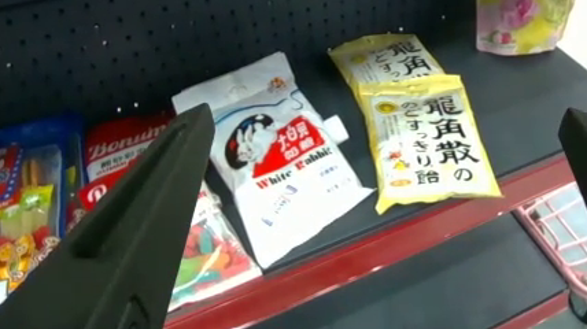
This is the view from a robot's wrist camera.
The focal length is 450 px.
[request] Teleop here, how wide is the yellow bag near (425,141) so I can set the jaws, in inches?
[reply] 5.0in
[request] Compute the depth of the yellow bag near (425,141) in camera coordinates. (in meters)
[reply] 0.510m
